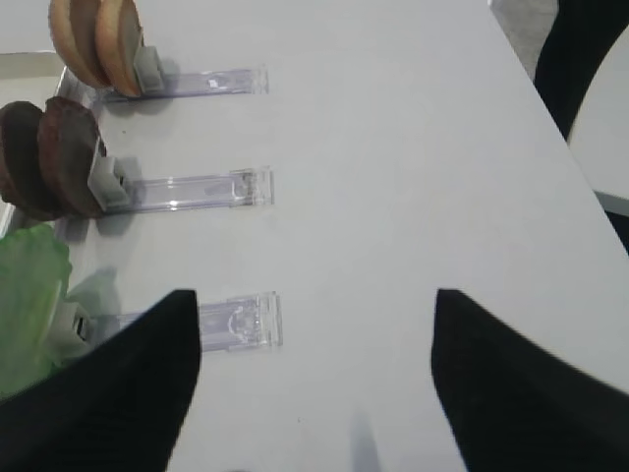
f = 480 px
Operator: Is the distance from the camera to the spot at pixel (276, 103) smaller than the distance from the camera to the spot at pixel (439, 339)?
Robot: no
Operator: Looking at this photo, what's the depth of the spot at pixel (340, 291)?
Robot: approximately 35.4 centimetres
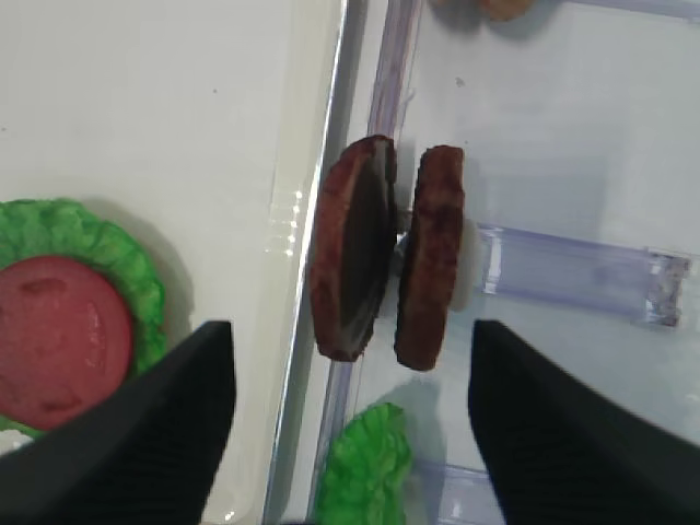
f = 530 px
Operator: Is the distance from the camera to the spot at pixel (440, 163) smaller than the distance from the camera to the spot at pixel (645, 440)?
Robot: no
Operator: Looking at this photo, what's the depth of the spot at pixel (558, 346)?
Robot: approximately 27.2 centimetres
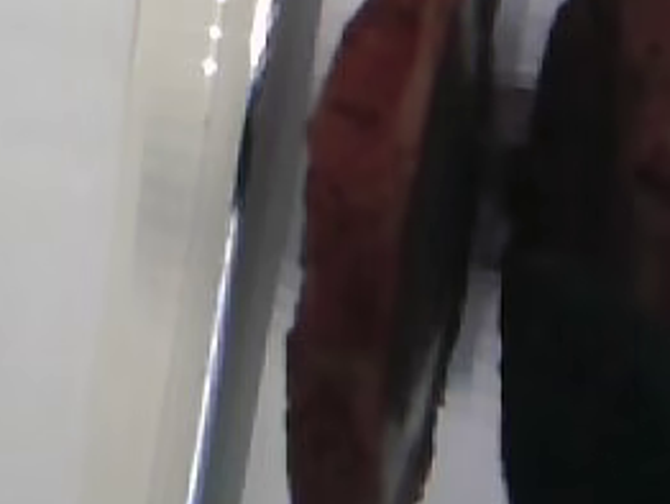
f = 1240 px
Operator: Is the distance from the camera to the spot at pixel (280, 310) smaller than the distance from the camera to the spot at pixel (538, 249)?
Robot: no
Operator: Looking at this photo, what's the depth of the spot at pixel (333, 443)?
Robot: approximately 15.0 centimetres
